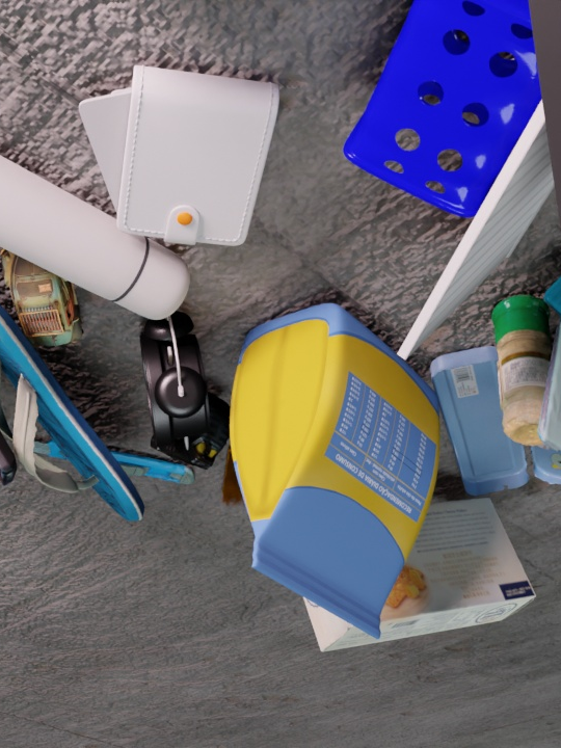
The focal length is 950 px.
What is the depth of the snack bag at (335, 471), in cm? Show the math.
Opposite edges: (335, 303), (335, 615)
Physical size ≈ 23.5 cm
Size in pixels = 615 - 303 = 312 px
Depth = focal length × physical size / size in pixels = 950 × 23.5 / 312 = 71.6 cm
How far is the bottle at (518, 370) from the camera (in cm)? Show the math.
Opposite edges: (519, 294), (531, 446)
Physical size ≈ 11.0 cm
Size in pixels = √((531 - 519)² + (446 - 294)²) = 152 px
Depth = focal length × physical size / size in pixels = 950 × 11.0 / 152 = 68.8 cm
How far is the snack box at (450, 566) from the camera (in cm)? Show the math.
Opposite edges: (304, 607), (524, 568)
Physical size ≈ 20.0 cm
Size in pixels = √((524 - 304)² + (607 - 568)²) = 223 px
Depth = focal length × physical size / size in pixels = 950 × 20.0 / 223 = 85.2 cm
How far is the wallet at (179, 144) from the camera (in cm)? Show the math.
Opposite edges: (78, 110), (277, 110)
Physical size ≈ 12.4 cm
Size in pixels = 277 - 78 = 199 px
Depth = focal length × physical size / size in pixels = 950 × 12.4 / 199 = 59.2 cm
